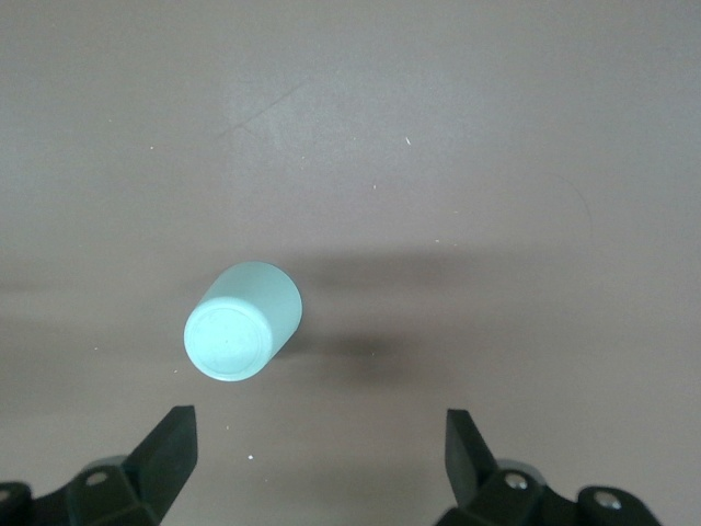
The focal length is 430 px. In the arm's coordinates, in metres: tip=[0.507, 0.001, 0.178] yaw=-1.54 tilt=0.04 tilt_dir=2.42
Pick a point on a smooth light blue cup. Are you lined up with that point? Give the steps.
Smooth light blue cup: pixel (246, 315)
Going straight down, the gripper lands at: (343, 306)
Error right in the picture ≈ -0.057 m
Error up in the picture ≈ 0.015 m, after correcting for the viewing angle (in raw pixels, the point is below the landing spot)
Picture right, in the arm's axes = (cos(yaw), sin(yaw)) = (cos(-1.54), sin(-1.54)) = (0.031, -1.000)
Picture up, in the arm's axes = (-sin(yaw), cos(yaw)) = (1.000, 0.031)
Move = error right · picture right + error up · picture up = -0.057 · (0.031, -1.000) + 0.015 · (1.000, 0.031) = (0.013, 0.057) m
Target = tip + move = (0.507, 0.001) + (0.013, 0.057) = (0.520, 0.058) m
Length of the move = √(0.013² + 0.057²) = 0.058 m
Lined up (within 0.02 m)? 0.058 ≥ 0.02, so no
